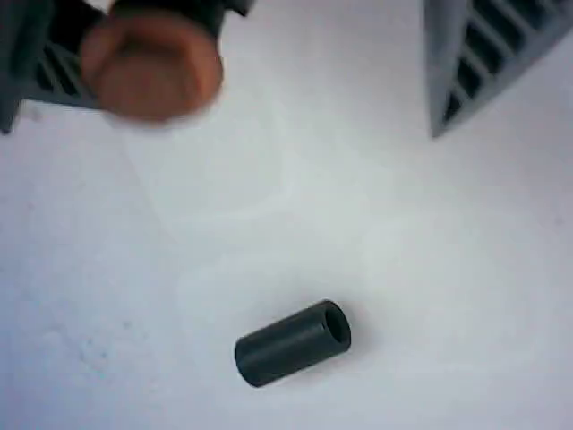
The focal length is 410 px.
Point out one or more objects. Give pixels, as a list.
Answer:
- paper (465, 269)

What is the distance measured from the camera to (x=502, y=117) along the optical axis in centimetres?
31.3

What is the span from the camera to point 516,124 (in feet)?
1.025
